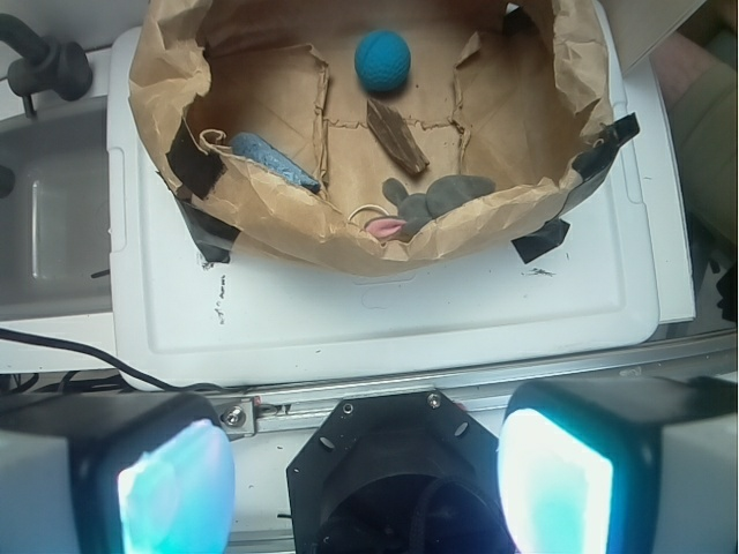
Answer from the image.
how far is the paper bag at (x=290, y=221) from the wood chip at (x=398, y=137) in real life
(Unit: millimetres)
Somewhere around 154mm.
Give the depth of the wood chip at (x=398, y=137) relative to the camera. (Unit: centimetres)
Approximately 28cm.
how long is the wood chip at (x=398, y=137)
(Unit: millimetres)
Best guess, 71mm.
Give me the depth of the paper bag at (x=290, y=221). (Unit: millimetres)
The paper bag at (x=290, y=221) sits about 165mm away.
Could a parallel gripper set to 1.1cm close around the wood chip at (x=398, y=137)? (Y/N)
N
